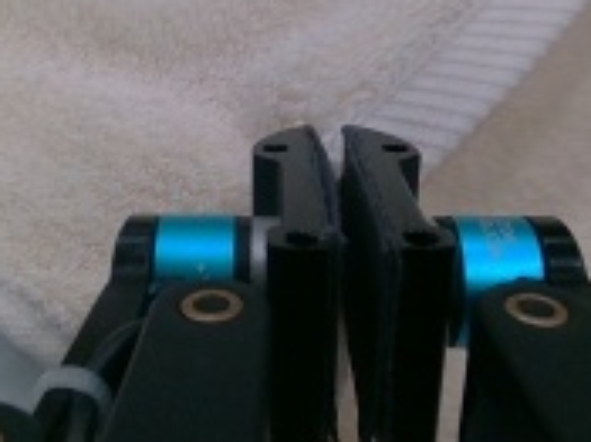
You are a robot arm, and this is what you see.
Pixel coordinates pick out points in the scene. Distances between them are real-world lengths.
[request] Any idea how far the spot at pixel x=396, y=156 is from the spot at pixel x=82, y=436? No need to be exact.
[reply] 55 mm.
[request] Between the spot at pixel x=146, y=89 and the spot at pixel x=244, y=150, what's the distance? No need to be exact.
[reply] 28 mm.
[request] Give me the depth of the spot at pixel x=146, y=89. No need to be exact.
[reply] 160 mm.
[request] I want to know how far the spot at pixel x=92, y=113 is from the spot at pixel x=312, y=180. No need to be exact.
[reply] 78 mm.
